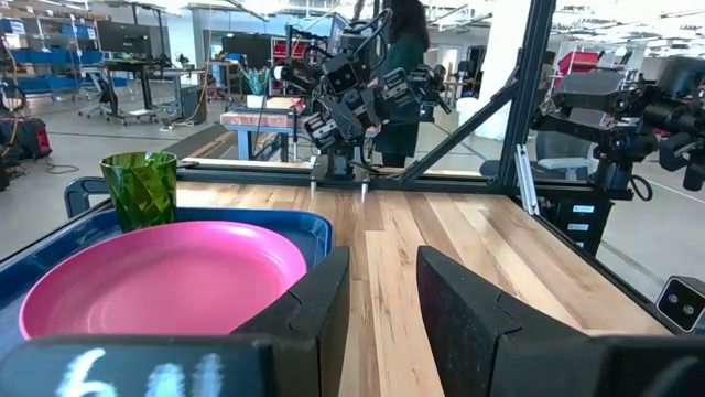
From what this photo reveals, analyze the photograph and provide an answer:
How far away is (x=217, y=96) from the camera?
181.38 inches

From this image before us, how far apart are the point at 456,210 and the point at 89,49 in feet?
18.469

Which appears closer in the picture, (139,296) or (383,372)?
(383,372)

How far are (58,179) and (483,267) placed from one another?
12.150ft

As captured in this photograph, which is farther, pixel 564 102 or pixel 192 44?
pixel 192 44

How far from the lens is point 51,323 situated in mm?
309

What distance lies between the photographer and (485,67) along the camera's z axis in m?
4.272

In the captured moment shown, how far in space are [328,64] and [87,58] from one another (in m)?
5.496

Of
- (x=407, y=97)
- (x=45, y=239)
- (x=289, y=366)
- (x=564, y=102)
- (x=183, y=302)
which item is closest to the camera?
(x=289, y=366)

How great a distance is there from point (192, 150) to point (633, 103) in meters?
3.644

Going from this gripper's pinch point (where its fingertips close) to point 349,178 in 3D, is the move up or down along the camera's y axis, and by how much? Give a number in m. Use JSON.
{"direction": "up", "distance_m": 0.069}

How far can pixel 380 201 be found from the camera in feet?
2.320

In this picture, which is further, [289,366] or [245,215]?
[245,215]

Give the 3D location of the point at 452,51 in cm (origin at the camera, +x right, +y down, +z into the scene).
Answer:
(122.4, -188.9, 447.2)

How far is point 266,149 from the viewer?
2018mm

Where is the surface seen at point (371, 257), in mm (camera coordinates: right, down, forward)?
(23, 78, 496)

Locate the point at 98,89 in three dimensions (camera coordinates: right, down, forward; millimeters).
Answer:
(-3362, -1462, 4627)

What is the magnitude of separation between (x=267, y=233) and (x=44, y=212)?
2811mm

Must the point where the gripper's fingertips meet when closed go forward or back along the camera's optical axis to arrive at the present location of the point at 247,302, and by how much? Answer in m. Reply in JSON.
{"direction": "forward", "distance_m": 0.259}

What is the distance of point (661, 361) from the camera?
0.036 meters

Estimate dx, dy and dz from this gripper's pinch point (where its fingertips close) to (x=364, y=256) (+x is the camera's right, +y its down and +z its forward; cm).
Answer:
(0.3, 5.7, 38.9)

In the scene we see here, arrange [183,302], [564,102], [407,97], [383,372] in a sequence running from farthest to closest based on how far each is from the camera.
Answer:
[564,102] > [407,97] > [183,302] > [383,372]

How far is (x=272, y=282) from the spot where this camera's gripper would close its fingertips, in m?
0.317

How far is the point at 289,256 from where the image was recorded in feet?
1.360

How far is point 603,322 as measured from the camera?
1.267 feet

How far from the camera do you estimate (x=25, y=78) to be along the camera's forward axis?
161.75 inches

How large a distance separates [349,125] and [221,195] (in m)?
0.297
